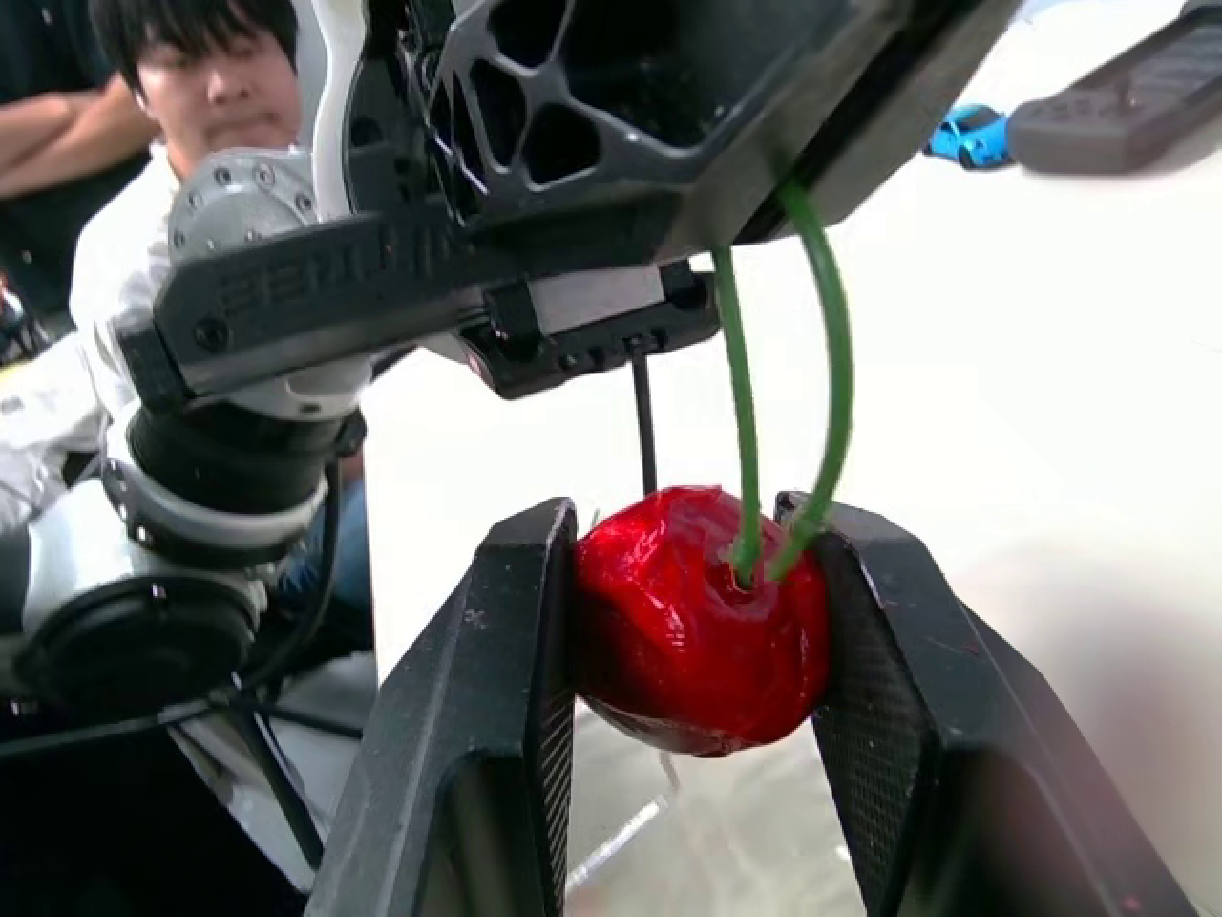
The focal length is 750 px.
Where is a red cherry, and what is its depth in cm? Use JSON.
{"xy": [707, 667], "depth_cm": 7.1}
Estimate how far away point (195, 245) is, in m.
0.193
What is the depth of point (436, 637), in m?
0.066
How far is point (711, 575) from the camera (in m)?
0.075
